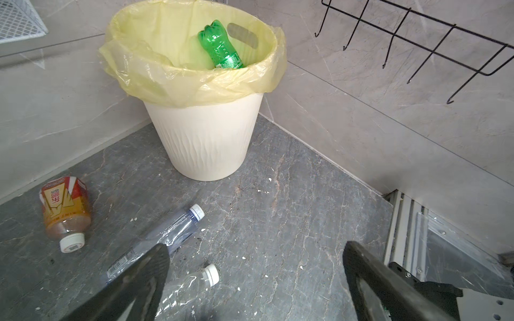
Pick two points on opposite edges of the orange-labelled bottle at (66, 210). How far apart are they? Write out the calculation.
Real span: about 13.7 cm
Edge pixels: (59, 178), (75, 250)
Apparent span = sqrt((75 - 59)^2 + (250 - 178)^2) = 74 px
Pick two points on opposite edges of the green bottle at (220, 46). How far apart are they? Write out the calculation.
Real span: about 5.6 cm
Edge pixels: (208, 54), (230, 42)
Apparent span = sqrt((230 - 208)^2 + (54 - 42)^2) = 25 px
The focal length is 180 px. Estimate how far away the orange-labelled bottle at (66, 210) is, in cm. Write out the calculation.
Distance = focal length * real span / apparent span = 180 * 13.7 / 74 = 33.3 cm
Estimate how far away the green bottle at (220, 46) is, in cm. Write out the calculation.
Distance = focal length * real span / apparent span = 180 * 5.6 / 25 = 40.3 cm
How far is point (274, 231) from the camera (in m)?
0.423
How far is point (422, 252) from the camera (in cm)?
45.1
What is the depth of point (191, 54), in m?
0.438
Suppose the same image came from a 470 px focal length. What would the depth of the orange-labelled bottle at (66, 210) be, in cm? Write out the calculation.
Distance = focal length * real span / apparent span = 470 * 13.7 / 74 = 87.0 cm
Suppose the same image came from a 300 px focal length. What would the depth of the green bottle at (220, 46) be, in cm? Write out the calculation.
Distance = focal length * real span / apparent span = 300 * 5.6 / 25 = 67.2 cm
